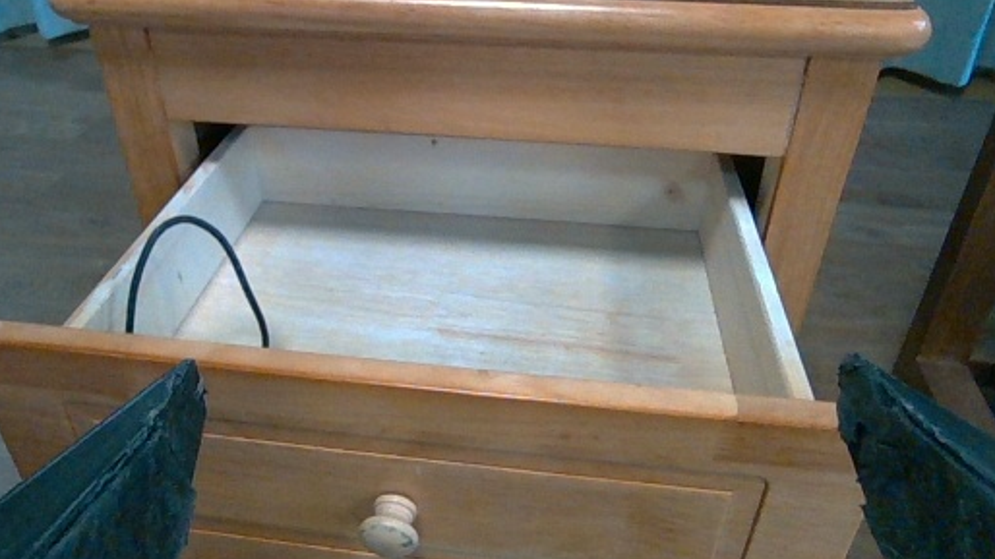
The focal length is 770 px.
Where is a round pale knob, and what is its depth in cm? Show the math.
Location: (390, 534)
Edges: (389, 496), (389, 558)
Size in pixels = 558 − 496 = 62 px
Physical size ≈ 2.4 cm
Depth = focal length × physical size ÷ size in pixels = 770 × 2.4 ÷ 62 = 29.8 cm
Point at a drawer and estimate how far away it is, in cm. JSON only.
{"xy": [531, 341], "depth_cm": 46.7}
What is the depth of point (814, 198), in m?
0.45
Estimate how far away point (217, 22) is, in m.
0.43
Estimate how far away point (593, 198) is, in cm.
55.4
